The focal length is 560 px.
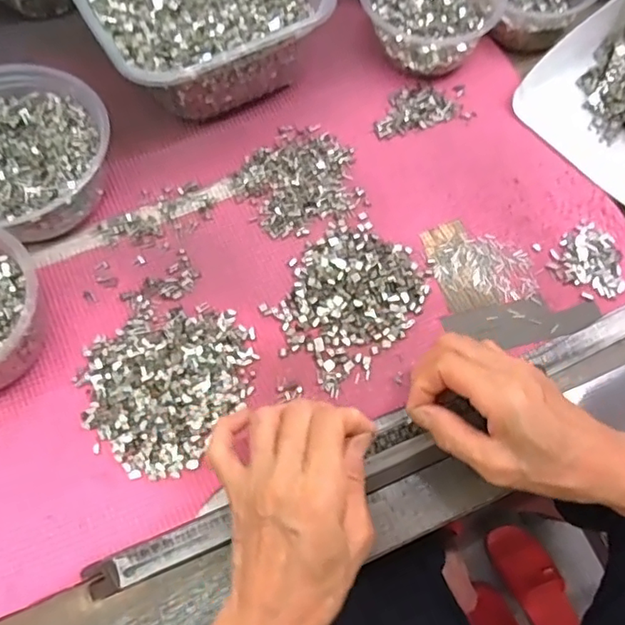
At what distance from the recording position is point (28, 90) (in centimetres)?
44.5

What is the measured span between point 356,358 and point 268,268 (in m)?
0.096

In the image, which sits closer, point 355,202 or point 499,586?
point 355,202

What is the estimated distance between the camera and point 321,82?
1.634 feet

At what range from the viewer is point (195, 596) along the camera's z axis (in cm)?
34.6

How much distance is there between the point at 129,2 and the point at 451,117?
27.2cm

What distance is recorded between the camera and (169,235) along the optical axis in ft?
1.444

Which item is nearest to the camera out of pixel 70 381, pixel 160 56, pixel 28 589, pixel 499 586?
pixel 28 589

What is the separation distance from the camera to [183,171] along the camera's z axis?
465mm

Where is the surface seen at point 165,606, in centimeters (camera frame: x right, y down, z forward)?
(-8.8, 17.9, 34.6)

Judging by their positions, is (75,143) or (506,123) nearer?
(75,143)

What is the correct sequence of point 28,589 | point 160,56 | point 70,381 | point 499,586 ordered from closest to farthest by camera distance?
1. point 28,589
2. point 70,381
3. point 160,56
4. point 499,586

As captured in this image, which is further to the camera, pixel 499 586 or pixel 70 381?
pixel 499 586

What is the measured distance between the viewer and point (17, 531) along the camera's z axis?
35.5cm

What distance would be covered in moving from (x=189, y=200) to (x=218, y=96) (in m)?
0.084

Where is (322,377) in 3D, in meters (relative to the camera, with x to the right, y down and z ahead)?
(0.007, 0.045, 0.388)

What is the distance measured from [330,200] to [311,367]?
0.446ft

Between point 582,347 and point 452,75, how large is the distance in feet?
0.860

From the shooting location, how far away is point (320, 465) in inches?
11.53

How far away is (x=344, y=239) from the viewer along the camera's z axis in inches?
16.76

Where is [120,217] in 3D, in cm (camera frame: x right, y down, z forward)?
(-14.5, -7.2, 44.6)

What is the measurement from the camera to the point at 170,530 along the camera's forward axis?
350 millimetres

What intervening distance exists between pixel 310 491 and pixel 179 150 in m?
0.309
